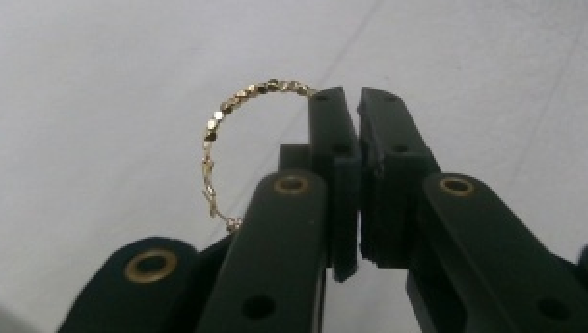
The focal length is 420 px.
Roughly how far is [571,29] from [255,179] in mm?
175

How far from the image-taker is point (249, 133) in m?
0.172

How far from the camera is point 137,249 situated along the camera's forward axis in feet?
0.225

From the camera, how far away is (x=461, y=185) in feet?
0.260

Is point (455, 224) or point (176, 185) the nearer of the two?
point (455, 224)

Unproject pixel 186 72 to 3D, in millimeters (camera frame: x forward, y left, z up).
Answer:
(179, 45, 40)

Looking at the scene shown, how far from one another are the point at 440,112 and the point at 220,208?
102 millimetres

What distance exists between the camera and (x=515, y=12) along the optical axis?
200 mm

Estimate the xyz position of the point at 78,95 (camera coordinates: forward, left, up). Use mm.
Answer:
(173, 86, 29)

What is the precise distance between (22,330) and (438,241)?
14.4cm

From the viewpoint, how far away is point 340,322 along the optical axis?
15.2cm

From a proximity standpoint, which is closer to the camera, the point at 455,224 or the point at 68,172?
the point at 455,224

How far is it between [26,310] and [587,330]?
0.535 feet

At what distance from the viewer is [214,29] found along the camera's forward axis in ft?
0.611

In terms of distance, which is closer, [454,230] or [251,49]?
[454,230]

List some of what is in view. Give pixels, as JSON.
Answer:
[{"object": "thin gold bead chain", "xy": [214, 122]}]

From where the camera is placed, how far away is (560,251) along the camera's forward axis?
16.6 cm

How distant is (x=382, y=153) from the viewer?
8.4cm
